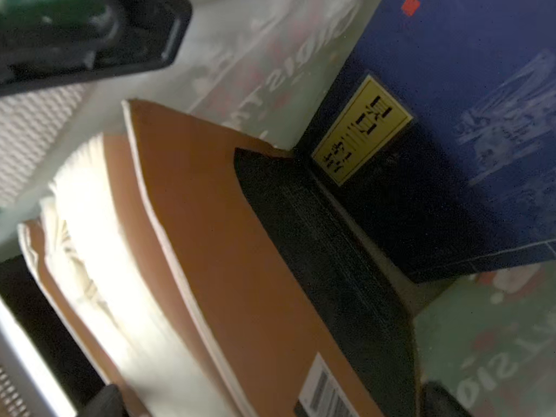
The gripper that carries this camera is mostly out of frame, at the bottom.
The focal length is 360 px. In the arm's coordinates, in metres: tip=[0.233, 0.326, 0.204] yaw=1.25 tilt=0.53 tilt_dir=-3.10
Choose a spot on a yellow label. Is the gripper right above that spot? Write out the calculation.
Yellow label: at (372, 118)
Going straight down, the gripper lands at: (276, 401)
Gap right in the picture ≈ 0.030 m
Gap up in the picture ≈ 0.092 m
Picture right, in the arm's axes = (cos(yaw), sin(yaw)) = (cos(1.25), sin(1.25)) = (0.315, 0.949)
Picture up, in the arm's axes = (-sin(yaw), cos(yaw)) = (-0.949, 0.315)
Move = gap right * picture right + gap up * picture up = 0.030 * (0.315, 0.949) + 0.092 * (-0.949, 0.315) = (-0.078, 0.057) m
Goal = tip + move = (0.233, 0.326) + (-0.078, 0.057) = (0.155, 0.383) m
Distance to move = sqrt((-0.078)^2 + 0.057^2) = 0.097 m
Lined up (within 0.02 m)? 0.097 >= 0.02, so no
